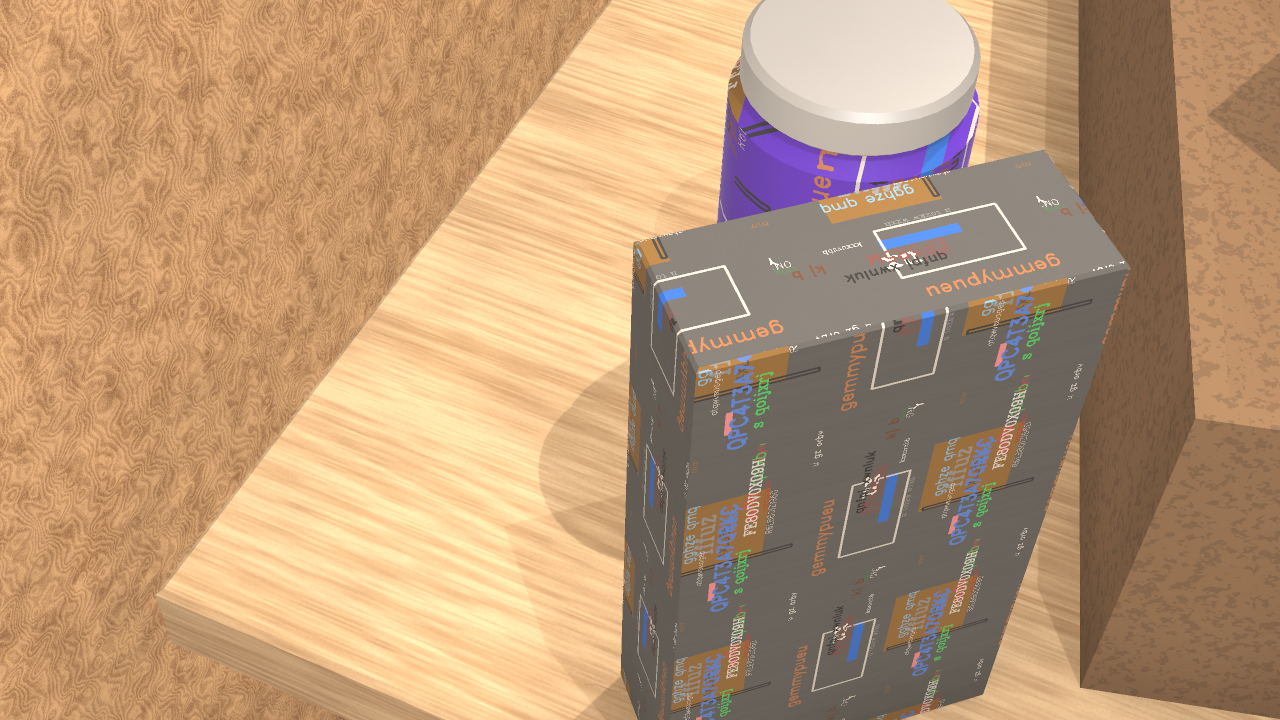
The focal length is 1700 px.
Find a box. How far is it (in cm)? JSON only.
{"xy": [852, 440], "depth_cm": 35.9}
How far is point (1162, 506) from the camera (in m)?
0.413
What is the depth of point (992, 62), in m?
0.658
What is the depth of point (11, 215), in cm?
61.1
